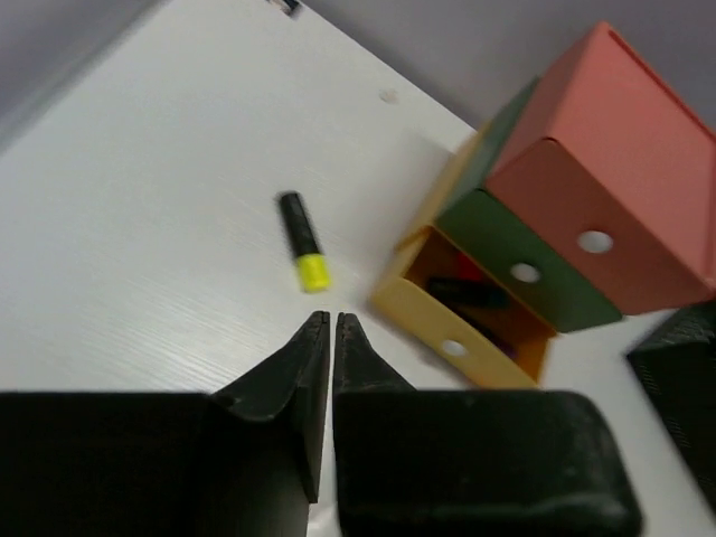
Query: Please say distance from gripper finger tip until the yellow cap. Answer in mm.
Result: 273 mm
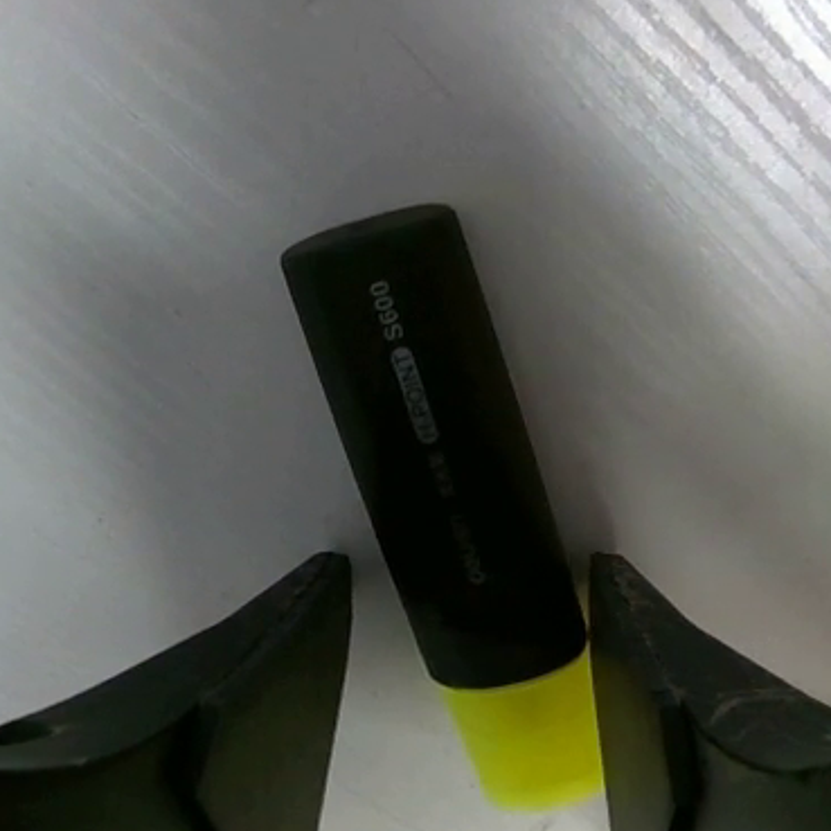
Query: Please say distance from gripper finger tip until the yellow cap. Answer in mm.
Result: 29 mm
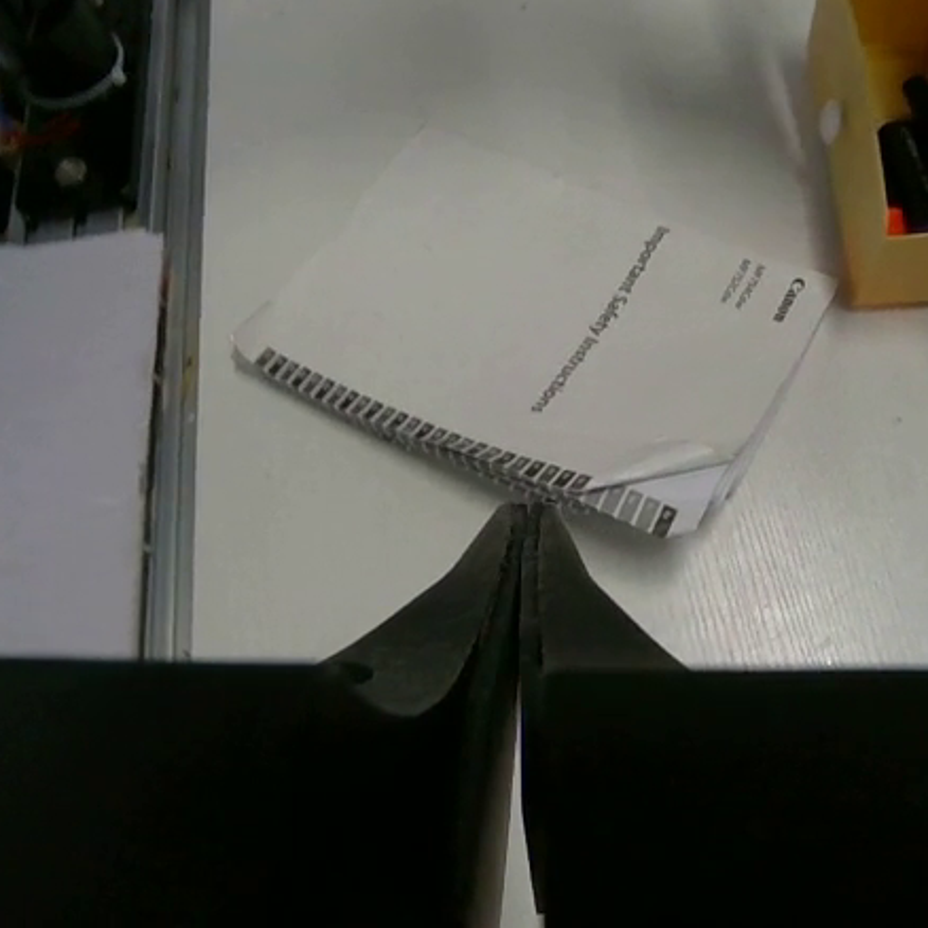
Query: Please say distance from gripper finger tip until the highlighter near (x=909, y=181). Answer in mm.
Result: 365 mm
